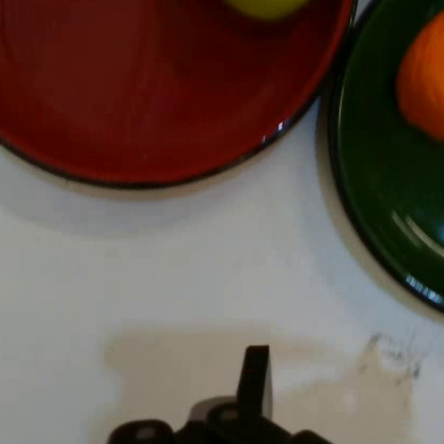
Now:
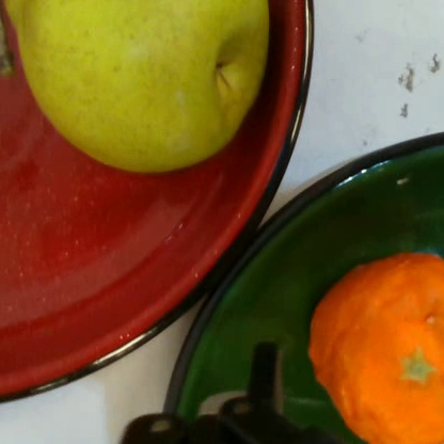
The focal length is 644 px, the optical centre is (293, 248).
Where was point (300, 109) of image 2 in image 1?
out of view
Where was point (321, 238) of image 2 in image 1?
[389, 26]
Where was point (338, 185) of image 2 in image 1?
out of view
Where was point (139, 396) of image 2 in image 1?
[304, 160]
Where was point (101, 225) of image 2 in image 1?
[254, 65]
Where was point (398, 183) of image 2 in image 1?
out of view
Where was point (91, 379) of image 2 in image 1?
[272, 158]
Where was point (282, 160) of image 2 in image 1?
out of view
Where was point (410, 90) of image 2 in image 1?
out of view
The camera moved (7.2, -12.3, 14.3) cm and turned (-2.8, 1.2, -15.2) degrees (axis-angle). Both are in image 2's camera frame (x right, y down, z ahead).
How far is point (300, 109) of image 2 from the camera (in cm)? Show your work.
Same point in image 1: out of view, so can't triangulate
Estimated depth ≈ 21.0 cm
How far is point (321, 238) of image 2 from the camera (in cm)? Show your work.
Same point in image 1: (389, 26)
Lens distortion: small
With the camera's turn undone = (389, 26) rotated by (2.8, -1.2, 15.2) degrees = (437, 23)
Parallax in y = 23 − 238 = -215 px
Pixels from centre = 23 − 248 = -225 px
Depth = (focal length × move down − pixels from centre × move ahead) ÷ parallax = (644 × (-12.3) − (-225) × 14.3) ÷ (-215) = (-7921.2 − (-3217.5)) ÷ (-215) = -4703.7 ÷ (-215) = 21.9 cm
